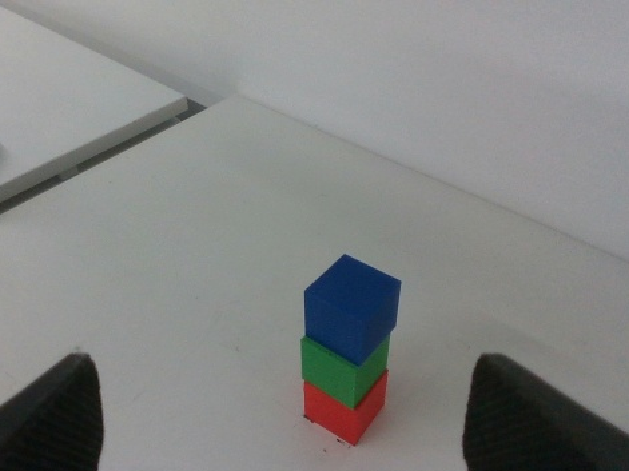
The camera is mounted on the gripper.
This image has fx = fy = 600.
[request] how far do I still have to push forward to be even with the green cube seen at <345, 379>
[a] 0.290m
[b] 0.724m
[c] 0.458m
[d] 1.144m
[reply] [a] 0.290m
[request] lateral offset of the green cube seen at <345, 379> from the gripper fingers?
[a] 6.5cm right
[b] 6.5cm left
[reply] [a] 6.5cm right
